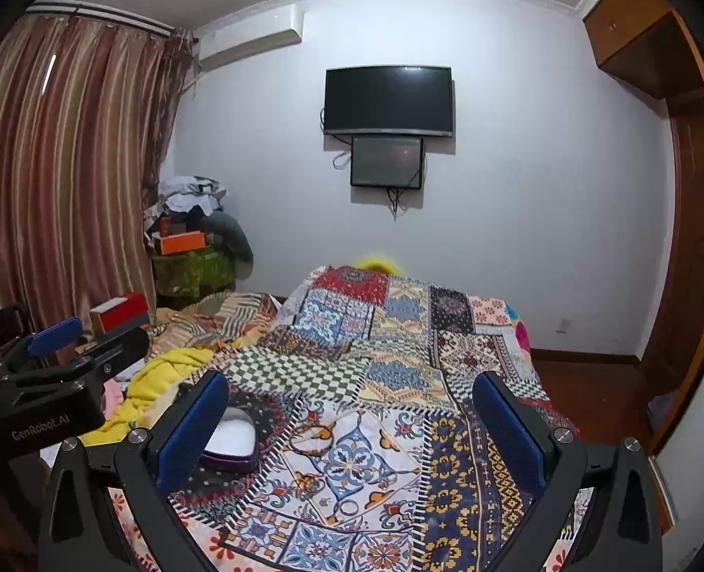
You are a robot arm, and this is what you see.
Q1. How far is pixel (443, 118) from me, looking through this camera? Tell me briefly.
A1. Looks like 133 cm.

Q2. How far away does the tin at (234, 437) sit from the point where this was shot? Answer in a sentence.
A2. That's 33 cm.

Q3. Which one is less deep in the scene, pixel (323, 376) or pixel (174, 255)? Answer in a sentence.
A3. Pixel (323, 376) is closer to the camera.

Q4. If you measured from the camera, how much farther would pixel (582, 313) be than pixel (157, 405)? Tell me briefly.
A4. Estimated 102 cm.

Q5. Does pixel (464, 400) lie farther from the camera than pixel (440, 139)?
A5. no

